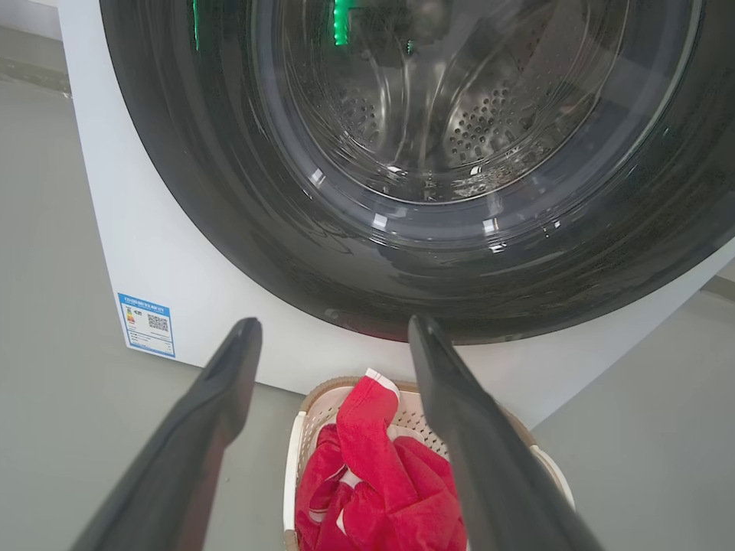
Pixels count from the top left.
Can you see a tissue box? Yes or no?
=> no
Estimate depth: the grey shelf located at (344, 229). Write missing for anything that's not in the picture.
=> missing
What is the distance between the camera and the perforated steel drum located at (479, 129)? Write missing for anything that's not in the picture.
=> 0.352 metres
The spot at pixel (524, 131) to the spot at pixel (430, 164), how far?
=> 0.085 metres
In this picture, how far from the camera is the blue-edged energy label? Write missing for anything that's not in the picture.
=> 0.498 metres
